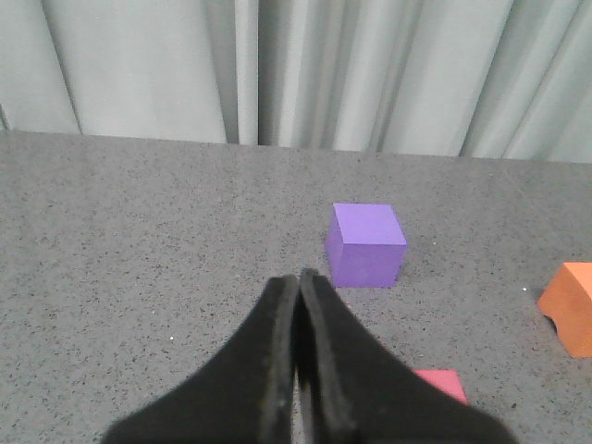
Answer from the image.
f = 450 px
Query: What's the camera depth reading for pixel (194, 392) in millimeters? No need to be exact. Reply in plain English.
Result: The camera is 66 millimetres from pixel (194, 392).
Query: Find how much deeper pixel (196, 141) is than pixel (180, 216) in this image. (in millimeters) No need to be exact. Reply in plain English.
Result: By about 134 millimetres.
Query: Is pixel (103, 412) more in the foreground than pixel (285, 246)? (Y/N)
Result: Y
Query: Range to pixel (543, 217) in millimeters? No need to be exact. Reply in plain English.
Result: The depth is 583 millimetres.
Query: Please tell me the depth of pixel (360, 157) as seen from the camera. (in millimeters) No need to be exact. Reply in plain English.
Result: The camera is 656 millimetres from pixel (360, 157).
